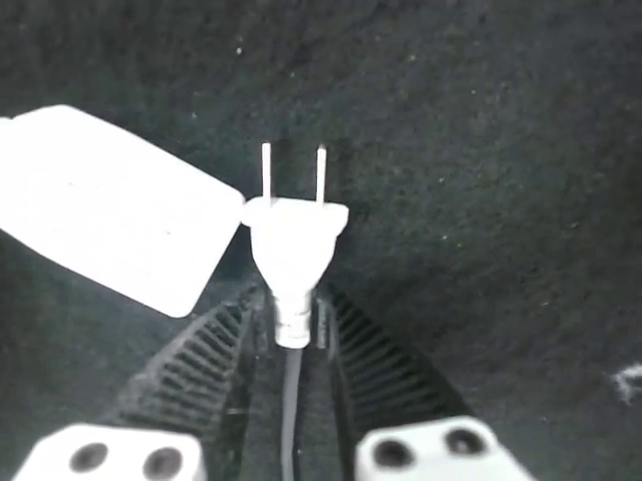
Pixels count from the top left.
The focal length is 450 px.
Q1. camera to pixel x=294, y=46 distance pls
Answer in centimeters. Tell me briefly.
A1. Pixel x=294, y=46 sits 10.0 cm from the camera.

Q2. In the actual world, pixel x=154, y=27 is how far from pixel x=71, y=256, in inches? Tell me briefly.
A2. Measured point to point, pixel x=154, y=27 and pixel x=71, y=256 are 2.1 in apart.

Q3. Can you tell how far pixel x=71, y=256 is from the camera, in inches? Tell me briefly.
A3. Relative to the camera, pixel x=71, y=256 sits at a depth of 3.9 in.

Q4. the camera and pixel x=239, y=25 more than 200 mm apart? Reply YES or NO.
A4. NO

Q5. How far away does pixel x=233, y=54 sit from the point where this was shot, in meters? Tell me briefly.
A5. The camera sees pixel x=233, y=54 at a depth of 0.100 m.

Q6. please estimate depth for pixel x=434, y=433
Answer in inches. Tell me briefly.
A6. The estimated depth of pixel x=434, y=433 from the camera is 2.9 in.

